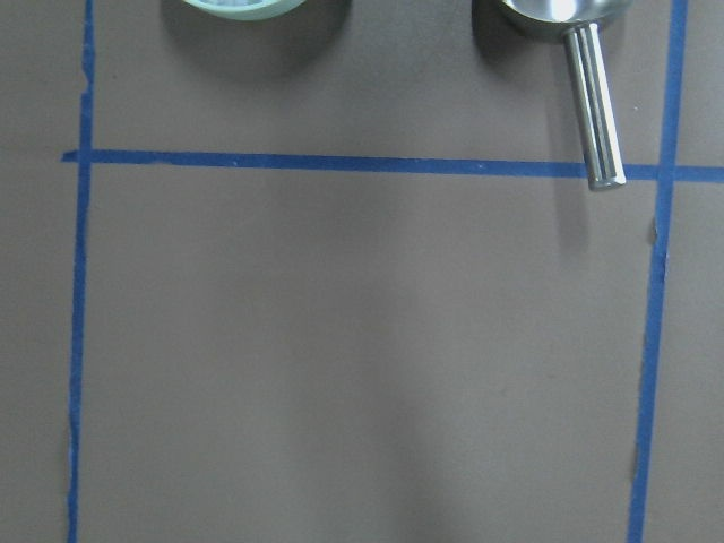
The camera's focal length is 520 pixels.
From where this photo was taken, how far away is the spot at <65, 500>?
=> Close to 15 inches.
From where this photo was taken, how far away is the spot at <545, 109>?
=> Close to 14 inches.
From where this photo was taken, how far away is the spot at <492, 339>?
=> Close to 14 inches.
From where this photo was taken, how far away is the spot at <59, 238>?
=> Close to 15 inches.
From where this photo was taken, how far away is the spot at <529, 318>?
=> Close to 14 inches.
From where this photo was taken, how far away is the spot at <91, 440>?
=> Close to 15 inches.
